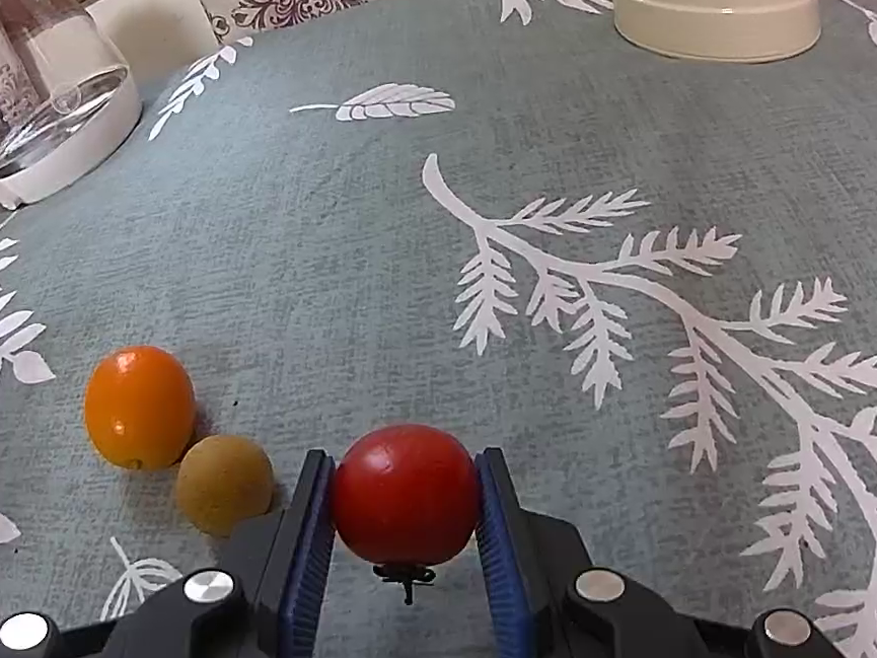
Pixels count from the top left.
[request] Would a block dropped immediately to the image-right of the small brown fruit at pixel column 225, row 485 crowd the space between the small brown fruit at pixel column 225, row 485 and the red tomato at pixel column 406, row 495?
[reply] yes
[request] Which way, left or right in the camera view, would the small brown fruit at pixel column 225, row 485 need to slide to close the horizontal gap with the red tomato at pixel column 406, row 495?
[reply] right
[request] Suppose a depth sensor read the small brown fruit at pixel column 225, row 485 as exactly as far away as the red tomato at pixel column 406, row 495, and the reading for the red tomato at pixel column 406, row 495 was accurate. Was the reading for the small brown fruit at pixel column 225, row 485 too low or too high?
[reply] too low
